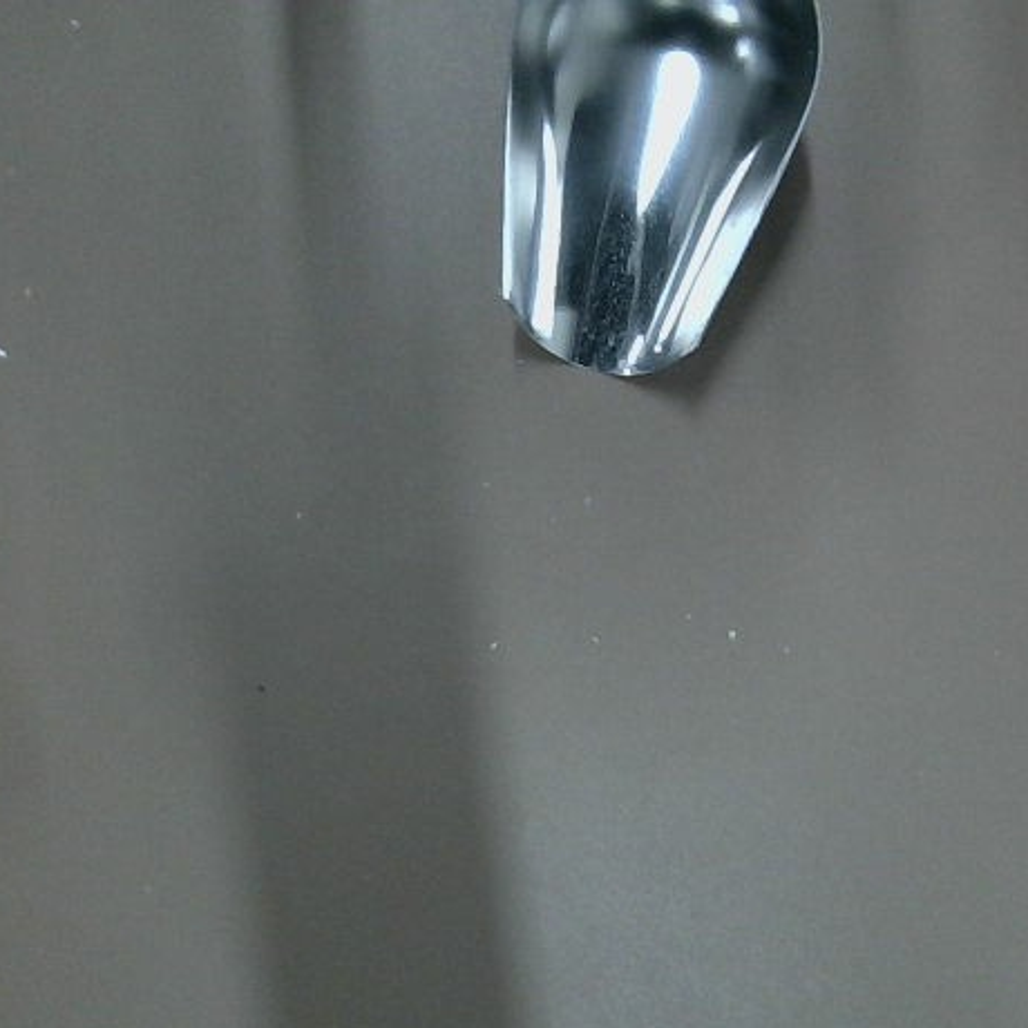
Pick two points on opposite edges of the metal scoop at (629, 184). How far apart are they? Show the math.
Physical span ~ 8.6 cm
Edges: (505, 179), (773, 190)
Apparent span = sqrt((773 - 505)**2 + (190 - 179)**2) = 268 px
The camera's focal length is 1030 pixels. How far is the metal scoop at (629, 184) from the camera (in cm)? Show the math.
Depth = focal length * physical span / apparent span = 1030 * 8.6 / 268 = 33.1 cm
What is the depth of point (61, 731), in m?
0.363
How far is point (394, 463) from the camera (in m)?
0.361
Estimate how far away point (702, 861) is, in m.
0.361
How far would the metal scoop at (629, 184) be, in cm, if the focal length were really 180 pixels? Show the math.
Depth = focal length * physical span / apparent span = 180 * 8.6 / 268 = 5.8 cm
